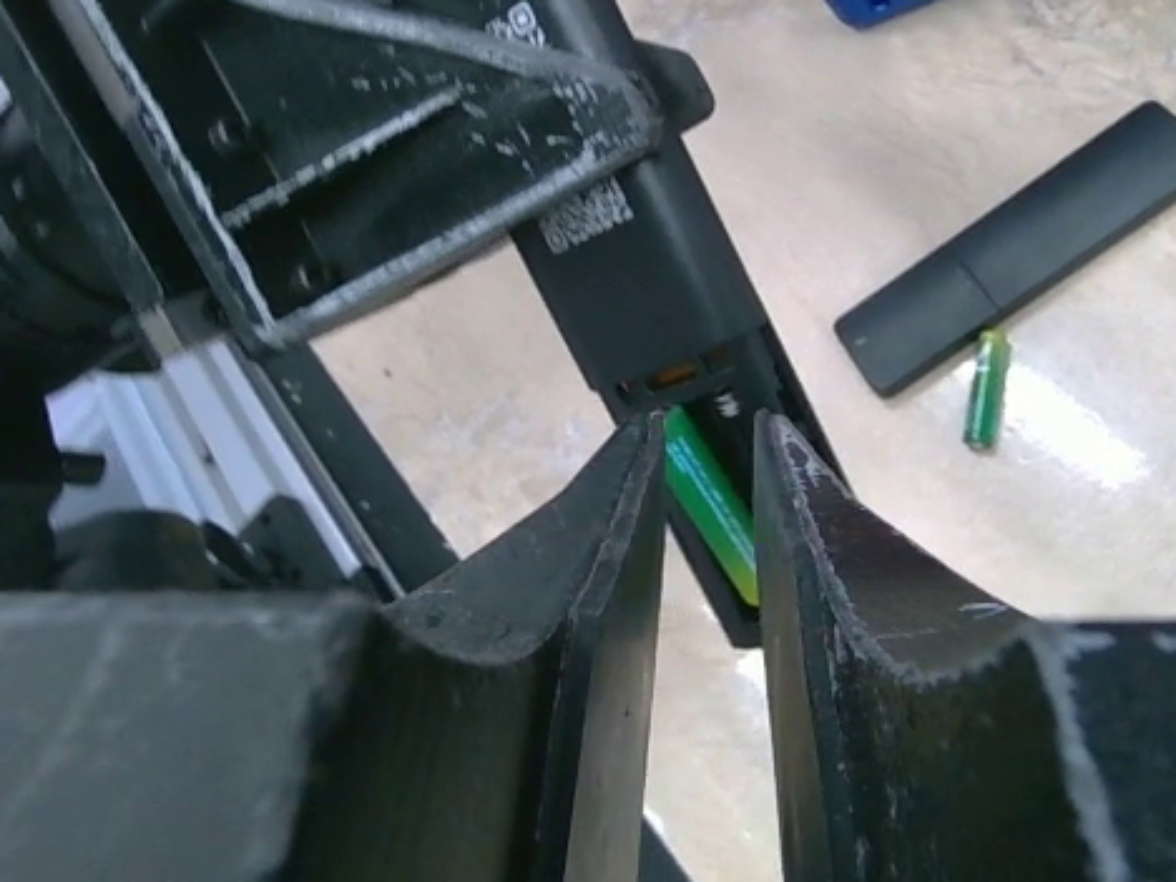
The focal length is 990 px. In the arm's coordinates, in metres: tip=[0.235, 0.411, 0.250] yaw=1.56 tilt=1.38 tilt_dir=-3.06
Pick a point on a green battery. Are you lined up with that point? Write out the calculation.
Green battery: pixel (709, 503)
Going straight down, the gripper lands at: (1012, 653)
Gap right in the picture ~ -0.015 m
Gap up in the picture ~ 0.000 m
Picture right, in the arm's axes = (cos(yaw), sin(yaw)) = (cos(1.56), sin(1.56)) = (0.011, 1.000)
Picture up, in the arm's axes = (-sin(yaw), cos(yaw)) = (-1.000, 0.011)
Move = gap right * picture right + gap up * picture up = -0.015 * (0.011, 1.000) + 0.000 * (-1.000, 0.011) = (0.000, -0.015) m
Goal = tip + move = (0.235, 0.411) + (0.000, -0.015) = (0.235, 0.396) m
Length of the move = sqrt(0.000**2 + (-0.015)**2) = 0.015 m
Lined up (within 0.02 m)? 0.015 < 0.02, so yes
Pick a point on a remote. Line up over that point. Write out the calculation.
Remote: pixel (624, 239)
Going straight down, the gripper lands at: (1012, 653)
Gap right in the picture ~ -0.014 m
Gap up in the picture ~ 0.038 m
Picture right, in the arm's axes = (cos(yaw), sin(yaw)) = (cos(1.56), sin(1.56)) = (0.011, 1.000)
Picture up, in the arm's axes = (-sin(yaw), cos(yaw)) = (-1.000, 0.011)
Move = gap right * picture right + gap up * picture up = -0.014 * (0.011, 1.000) + 0.038 * (-1.000, 0.011) = (-0.038, -0.014) m
Goal = tip + move = (0.235, 0.411) + (-0.038, -0.014) = (0.197, 0.397) m
Length of the move = sqrt((-0.038)**2 + (-0.014)**2) = 0.040 m
Lined up before the move (within 0.02 m)? 0.040 >= 0.02, so no
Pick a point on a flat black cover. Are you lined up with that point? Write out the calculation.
Flat black cover: pixel (1026, 247)
Going straight down, the gripper lands at: (1012, 653)
Gap right in the picture ~ 0.028 m
Gap up in the picture ~ 0.141 m
Picture right, in the arm's axes = (cos(yaw), sin(yaw)) = (cos(1.56), sin(1.56)) = (0.011, 1.000)
Picture up, in the arm's axes = (-sin(yaw), cos(yaw)) = (-1.000, 0.011)
Move = gap right * picture right + gap up * picture up = 0.028 * (0.011, 1.000) + 0.141 * (-1.000, 0.011) = (-0.141, 0.030) m
Goal = tip + move = (0.235, 0.411) + (-0.141, 0.030) = (0.094, 0.441) m
Length of the move = sqrt((-0.141)**2 + 0.030**2) = 0.144 m
Lined up (within 0.02 m)? 0.144 >= 0.02, so no
